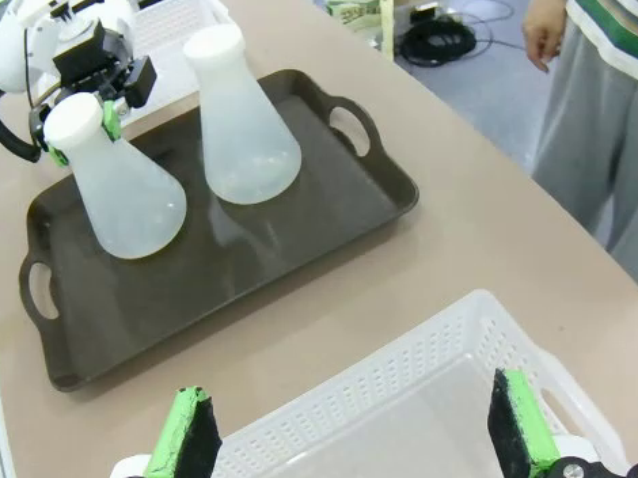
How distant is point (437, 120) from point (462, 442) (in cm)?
35.8

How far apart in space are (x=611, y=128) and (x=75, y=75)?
0.711 meters

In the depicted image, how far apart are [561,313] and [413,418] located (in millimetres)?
159

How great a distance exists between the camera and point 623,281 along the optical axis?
1.282 ft

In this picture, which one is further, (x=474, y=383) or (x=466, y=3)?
(x=466, y=3)

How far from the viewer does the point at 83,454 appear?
1.233ft

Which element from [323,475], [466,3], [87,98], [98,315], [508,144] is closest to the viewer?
[323,475]

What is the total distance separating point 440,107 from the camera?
55.6cm

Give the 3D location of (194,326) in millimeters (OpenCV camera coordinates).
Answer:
(-114, 78, 434)

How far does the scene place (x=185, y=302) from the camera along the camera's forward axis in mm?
449

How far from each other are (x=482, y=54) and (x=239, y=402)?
209.0 cm

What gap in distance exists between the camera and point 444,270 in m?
0.428

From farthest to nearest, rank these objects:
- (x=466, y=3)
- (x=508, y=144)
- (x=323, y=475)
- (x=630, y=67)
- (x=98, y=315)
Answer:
(x=466, y=3)
(x=508, y=144)
(x=630, y=67)
(x=98, y=315)
(x=323, y=475)

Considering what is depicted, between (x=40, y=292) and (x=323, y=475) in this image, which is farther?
(x=40, y=292)

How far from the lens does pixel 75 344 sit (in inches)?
17.34

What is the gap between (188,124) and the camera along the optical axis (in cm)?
58.4

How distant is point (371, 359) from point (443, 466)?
0.106 m

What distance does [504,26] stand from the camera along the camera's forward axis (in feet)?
7.183

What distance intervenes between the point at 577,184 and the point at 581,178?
0.052ft

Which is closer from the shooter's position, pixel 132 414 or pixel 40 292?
pixel 132 414

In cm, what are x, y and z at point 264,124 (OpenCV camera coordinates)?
(-5.2, -10.8, 45.5)

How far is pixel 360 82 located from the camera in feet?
1.986

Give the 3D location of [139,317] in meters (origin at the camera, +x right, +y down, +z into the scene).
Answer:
(-0.173, 0.072, 0.447)
